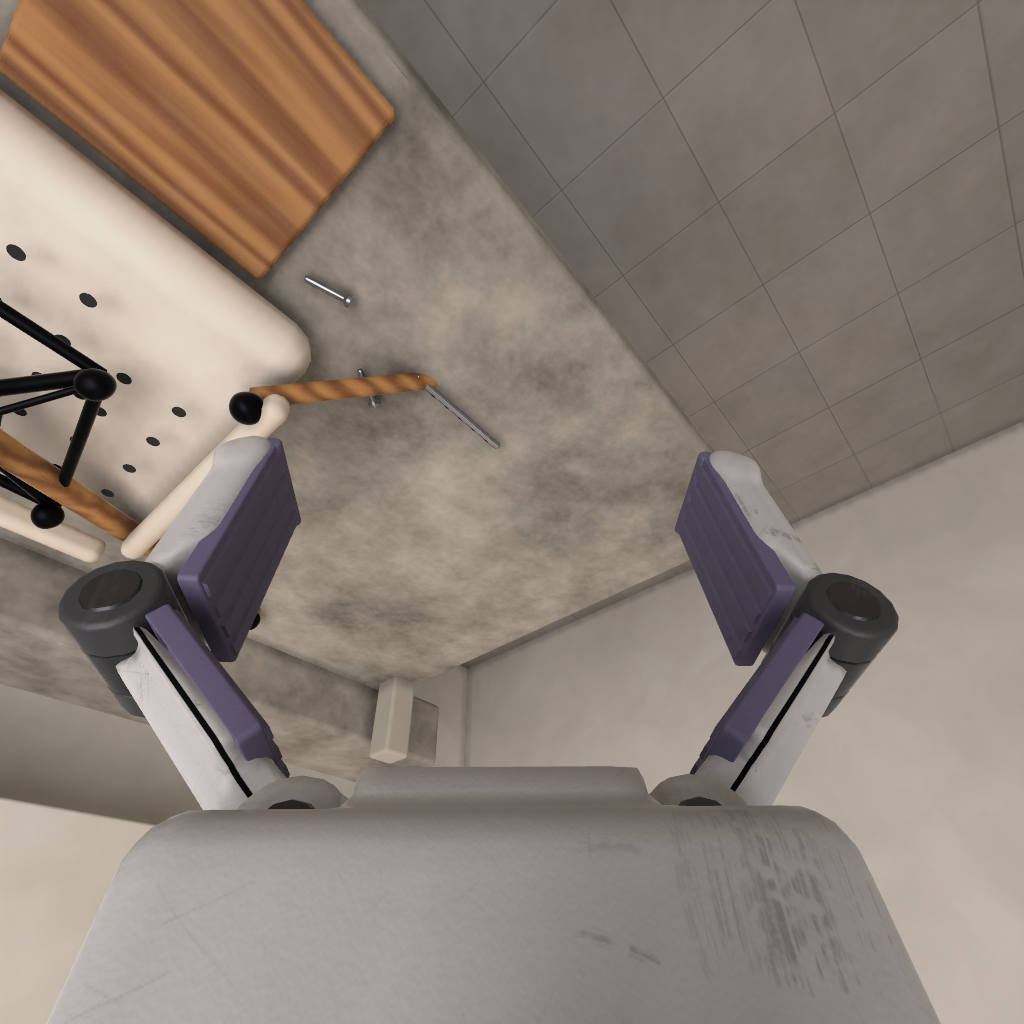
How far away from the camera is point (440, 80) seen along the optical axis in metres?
1.269

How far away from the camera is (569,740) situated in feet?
8.670

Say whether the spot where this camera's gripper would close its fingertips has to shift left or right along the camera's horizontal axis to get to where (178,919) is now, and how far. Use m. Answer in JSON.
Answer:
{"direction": "left", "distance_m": 0.022}

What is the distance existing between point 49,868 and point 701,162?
7.885 feet

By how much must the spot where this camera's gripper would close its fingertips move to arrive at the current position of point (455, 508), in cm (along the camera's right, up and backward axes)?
(-12.2, 0.1, -109.6)

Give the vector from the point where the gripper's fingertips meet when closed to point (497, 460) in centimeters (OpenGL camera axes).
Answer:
(-2.5, 9.9, -99.3)

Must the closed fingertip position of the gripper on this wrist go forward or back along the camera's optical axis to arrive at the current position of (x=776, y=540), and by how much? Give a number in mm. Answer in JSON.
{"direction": "back", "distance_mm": 30}

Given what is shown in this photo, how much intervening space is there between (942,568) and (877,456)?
0.472 m

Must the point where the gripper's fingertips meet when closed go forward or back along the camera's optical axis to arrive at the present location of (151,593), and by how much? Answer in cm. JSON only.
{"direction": "back", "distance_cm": 4.9}

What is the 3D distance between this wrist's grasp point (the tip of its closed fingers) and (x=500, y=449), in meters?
0.979

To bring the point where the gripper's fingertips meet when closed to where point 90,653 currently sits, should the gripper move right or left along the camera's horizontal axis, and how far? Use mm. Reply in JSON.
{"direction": "left", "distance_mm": 61}

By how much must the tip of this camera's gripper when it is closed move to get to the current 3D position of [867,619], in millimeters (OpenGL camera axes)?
(63, -25, 45)

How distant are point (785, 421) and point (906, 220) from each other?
2.284ft

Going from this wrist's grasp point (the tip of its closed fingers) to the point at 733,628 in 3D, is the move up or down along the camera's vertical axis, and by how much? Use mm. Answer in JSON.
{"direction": "down", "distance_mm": 31}

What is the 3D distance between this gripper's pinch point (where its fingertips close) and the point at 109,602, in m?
0.080

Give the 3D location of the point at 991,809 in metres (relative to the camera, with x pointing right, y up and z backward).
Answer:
(1.379, -0.856, -1.586)

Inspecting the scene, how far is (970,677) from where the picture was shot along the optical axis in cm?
176.8

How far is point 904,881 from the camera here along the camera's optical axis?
64.12 inches

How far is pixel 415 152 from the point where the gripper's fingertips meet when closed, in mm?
762

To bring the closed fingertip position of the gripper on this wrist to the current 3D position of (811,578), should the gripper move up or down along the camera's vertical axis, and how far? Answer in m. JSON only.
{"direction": "down", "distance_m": 0.019}
